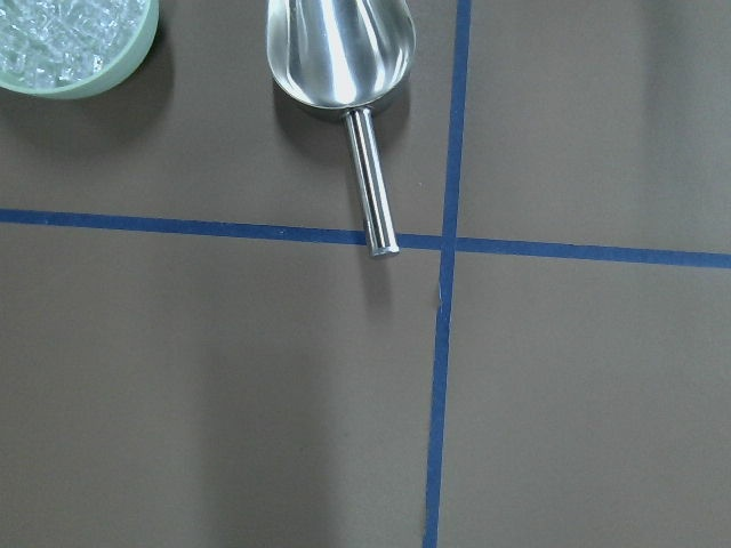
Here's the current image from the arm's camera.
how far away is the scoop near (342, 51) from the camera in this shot ~35.5 cm
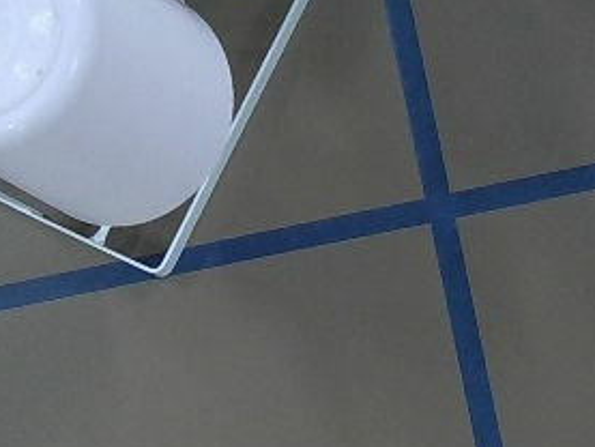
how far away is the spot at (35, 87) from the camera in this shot ~24.1 cm
